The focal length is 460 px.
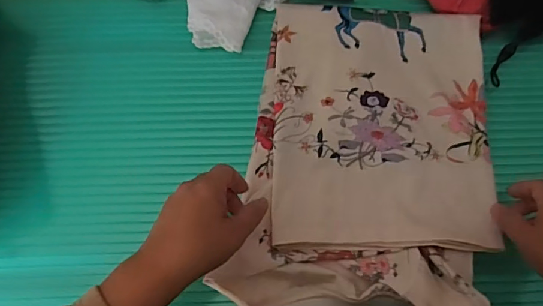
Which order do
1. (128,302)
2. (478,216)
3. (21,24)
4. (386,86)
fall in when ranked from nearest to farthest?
(128,302)
(478,216)
(386,86)
(21,24)

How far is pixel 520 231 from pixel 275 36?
0.33 metres

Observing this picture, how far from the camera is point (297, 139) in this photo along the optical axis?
1.639 ft

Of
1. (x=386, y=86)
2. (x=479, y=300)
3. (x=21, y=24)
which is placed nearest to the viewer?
(x=479, y=300)

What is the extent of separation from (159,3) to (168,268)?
1.181ft

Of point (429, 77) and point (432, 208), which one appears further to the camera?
point (429, 77)

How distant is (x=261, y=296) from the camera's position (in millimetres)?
454

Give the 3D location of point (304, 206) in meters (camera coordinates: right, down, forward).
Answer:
(0.035, 0.056, 0.481)

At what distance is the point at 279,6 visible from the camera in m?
0.56

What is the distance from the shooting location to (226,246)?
0.38 m

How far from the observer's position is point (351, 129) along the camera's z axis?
50.1cm

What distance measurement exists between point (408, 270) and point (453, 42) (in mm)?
272

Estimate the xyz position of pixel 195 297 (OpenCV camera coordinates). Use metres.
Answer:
(-0.086, 0.164, 0.524)

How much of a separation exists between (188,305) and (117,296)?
0.20m

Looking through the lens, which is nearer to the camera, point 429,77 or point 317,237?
point 317,237

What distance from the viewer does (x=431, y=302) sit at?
429 mm

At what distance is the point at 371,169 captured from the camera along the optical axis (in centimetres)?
49.4

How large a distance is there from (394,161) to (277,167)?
4.97 inches

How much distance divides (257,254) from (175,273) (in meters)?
0.12

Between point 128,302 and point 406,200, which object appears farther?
point 406,200

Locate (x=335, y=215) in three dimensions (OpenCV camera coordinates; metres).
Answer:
(0.068, 0.066, 0.482)

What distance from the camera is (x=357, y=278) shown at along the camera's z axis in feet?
1.50

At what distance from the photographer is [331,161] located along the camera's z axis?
1.627ft
